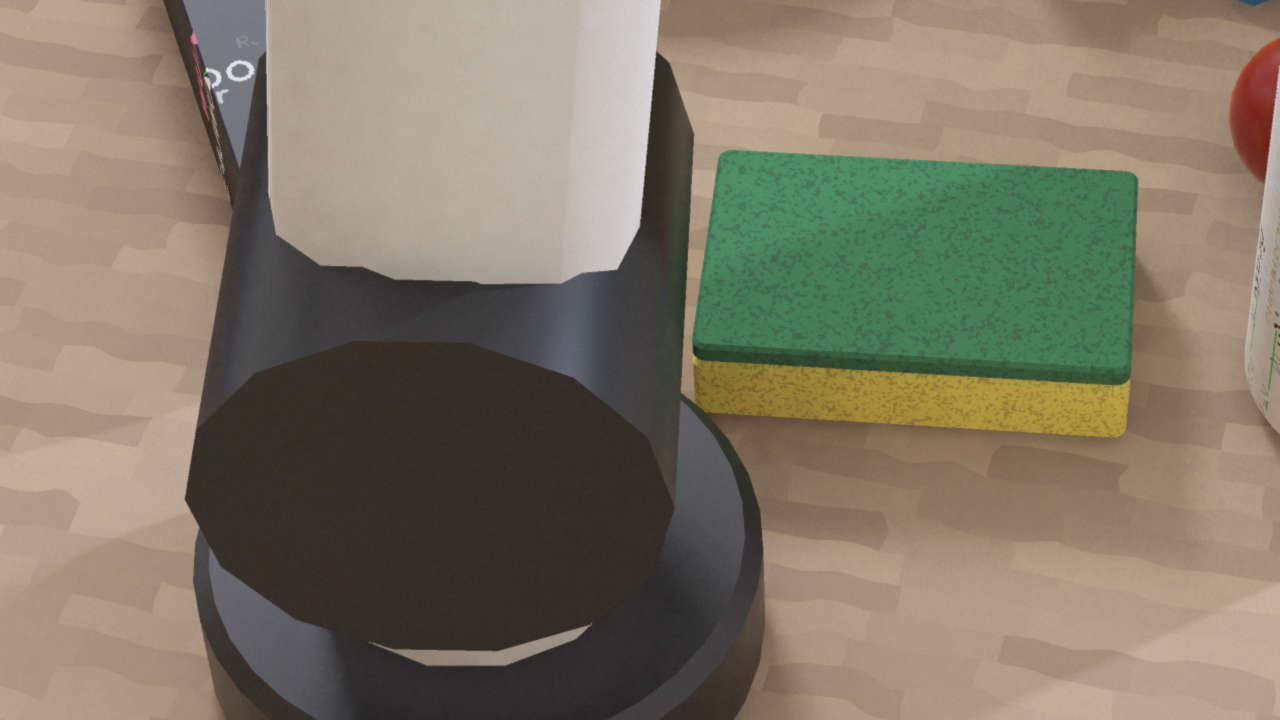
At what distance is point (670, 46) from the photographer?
964mm

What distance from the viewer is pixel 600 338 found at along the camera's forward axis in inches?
27.69

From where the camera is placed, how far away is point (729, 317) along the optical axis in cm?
86.3

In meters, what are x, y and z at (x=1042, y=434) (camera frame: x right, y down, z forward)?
(0.096, 0.018, 0.868)

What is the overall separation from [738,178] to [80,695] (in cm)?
20.5

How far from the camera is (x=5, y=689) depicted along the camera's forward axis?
82.9 cm

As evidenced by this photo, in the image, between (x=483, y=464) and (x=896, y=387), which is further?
(x=896, y=387)

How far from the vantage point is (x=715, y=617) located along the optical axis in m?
0.79

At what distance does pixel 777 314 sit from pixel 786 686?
0.09 meters

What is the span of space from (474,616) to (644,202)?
9.2cm

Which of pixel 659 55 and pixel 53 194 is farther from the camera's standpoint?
pixel 53 194

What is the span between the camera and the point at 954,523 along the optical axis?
851 mm

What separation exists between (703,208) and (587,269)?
0.22 meters

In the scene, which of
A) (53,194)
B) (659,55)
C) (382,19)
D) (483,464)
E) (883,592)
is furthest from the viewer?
(53,194)

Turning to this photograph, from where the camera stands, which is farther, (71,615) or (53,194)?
(53,194)

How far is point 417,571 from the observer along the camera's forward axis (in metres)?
0.74

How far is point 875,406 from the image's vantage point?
34.08 inches

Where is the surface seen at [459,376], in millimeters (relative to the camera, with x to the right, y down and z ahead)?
(-34, 3, 691)

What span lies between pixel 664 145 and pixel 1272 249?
0.16 meters

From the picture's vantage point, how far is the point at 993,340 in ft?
2.80

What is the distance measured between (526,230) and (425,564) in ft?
0.27

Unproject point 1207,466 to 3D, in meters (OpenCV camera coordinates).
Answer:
(0.134, 0.025, 0.859)

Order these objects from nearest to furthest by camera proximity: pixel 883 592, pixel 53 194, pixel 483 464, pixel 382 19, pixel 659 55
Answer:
pixel 382 19
pixel 483 464
pixel 659 55
pixel 883 592
pixel 53 194
